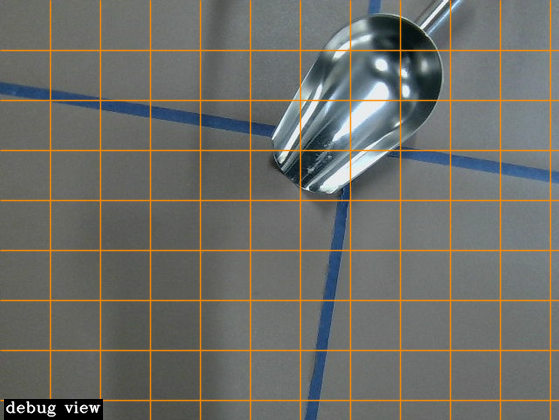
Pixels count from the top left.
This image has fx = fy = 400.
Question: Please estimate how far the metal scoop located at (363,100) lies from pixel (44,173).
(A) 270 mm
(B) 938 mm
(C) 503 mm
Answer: A

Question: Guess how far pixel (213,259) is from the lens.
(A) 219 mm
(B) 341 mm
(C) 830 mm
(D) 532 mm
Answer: B

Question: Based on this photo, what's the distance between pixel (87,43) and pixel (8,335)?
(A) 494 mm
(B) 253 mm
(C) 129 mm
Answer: B

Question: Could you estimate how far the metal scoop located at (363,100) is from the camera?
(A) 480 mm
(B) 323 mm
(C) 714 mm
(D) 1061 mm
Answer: B

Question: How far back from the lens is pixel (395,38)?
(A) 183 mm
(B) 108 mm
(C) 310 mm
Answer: C

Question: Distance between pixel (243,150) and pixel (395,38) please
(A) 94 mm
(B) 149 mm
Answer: B

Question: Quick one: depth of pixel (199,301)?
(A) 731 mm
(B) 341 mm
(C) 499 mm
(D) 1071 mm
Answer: B

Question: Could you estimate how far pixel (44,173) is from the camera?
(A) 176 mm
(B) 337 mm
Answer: B

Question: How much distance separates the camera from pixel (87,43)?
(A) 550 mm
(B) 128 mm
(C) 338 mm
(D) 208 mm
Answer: C

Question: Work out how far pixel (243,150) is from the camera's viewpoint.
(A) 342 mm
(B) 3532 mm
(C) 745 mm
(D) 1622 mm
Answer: A

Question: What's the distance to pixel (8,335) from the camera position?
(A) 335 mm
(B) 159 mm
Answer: A

